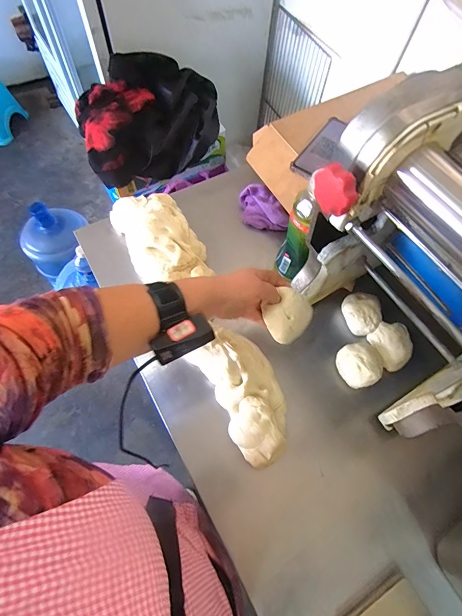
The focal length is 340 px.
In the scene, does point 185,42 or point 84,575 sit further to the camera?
point 185,42

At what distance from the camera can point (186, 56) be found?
101.7cm

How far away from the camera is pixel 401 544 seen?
466mm

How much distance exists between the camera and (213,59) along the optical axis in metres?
1.074

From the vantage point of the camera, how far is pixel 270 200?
0.680 metres

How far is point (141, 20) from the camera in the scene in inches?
34.35

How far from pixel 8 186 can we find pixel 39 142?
305 mm

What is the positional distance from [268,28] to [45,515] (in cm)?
136.2

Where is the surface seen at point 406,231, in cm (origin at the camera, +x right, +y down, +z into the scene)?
(18.0, -7.8, 34.6)

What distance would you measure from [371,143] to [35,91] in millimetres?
2507

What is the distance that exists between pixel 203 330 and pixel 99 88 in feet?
2.668

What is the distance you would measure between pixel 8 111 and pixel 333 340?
6.780ft

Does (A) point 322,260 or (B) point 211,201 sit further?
(B) point 211,201

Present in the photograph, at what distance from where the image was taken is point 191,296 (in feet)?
1.339

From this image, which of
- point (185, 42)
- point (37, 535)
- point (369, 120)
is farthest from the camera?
point (185, 42)

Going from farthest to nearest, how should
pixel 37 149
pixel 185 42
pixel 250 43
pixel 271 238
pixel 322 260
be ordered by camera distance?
pixel 37 149 > pixel 250 43 > pixel 185 42 > pixel 271 238 > pixel 322 260

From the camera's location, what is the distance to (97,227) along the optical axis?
663 mm

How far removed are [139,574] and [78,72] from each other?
2302mm

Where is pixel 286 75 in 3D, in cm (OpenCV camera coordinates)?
(18.9, -78.7, 114.3)

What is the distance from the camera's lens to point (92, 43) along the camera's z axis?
85.9 centimetres

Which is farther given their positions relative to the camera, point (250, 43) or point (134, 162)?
point (250, 43)

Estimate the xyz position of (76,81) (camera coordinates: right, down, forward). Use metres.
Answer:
(-0.856, -1.258, 1.878)

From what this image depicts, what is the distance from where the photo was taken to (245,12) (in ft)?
3.324
